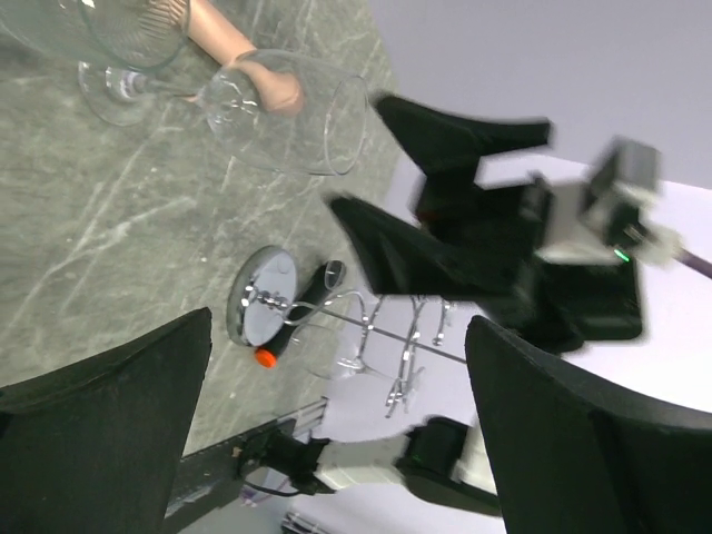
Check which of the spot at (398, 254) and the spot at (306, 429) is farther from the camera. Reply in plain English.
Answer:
That's the spot at (306, 429).
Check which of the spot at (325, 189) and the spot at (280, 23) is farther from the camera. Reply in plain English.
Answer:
That's the spot at (325, 189).
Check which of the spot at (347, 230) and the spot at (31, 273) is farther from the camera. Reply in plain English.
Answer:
That's the spot at (31, 273).
